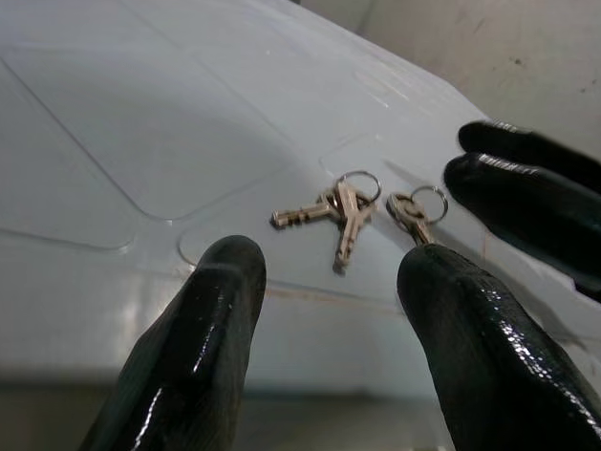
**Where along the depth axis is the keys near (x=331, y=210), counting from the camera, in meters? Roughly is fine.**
About 0.18 meters.

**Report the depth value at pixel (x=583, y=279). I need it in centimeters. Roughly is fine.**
15 centimeters or so.

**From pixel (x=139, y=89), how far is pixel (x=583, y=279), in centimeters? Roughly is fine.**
21 centimeters

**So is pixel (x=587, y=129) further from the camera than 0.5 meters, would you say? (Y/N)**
Y

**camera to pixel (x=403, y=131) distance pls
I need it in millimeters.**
Estimated at 359 millimeters.

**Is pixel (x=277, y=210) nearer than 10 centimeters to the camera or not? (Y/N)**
N

